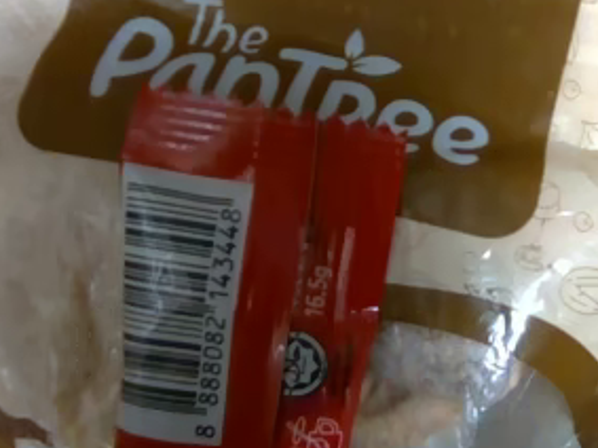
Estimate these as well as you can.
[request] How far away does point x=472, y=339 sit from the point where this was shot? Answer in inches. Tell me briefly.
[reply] Roughly 3.4 inches from the viewpoint.
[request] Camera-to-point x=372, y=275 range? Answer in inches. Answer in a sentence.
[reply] Its depth is about 3.3 inches.
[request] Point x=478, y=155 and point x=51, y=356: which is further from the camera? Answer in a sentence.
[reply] Point x=51, y=356 sits farther back.
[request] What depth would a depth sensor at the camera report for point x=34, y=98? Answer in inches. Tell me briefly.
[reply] Close to 4.1 inches.
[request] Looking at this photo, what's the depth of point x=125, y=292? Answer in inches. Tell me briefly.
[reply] Looks like 3.4 inches.
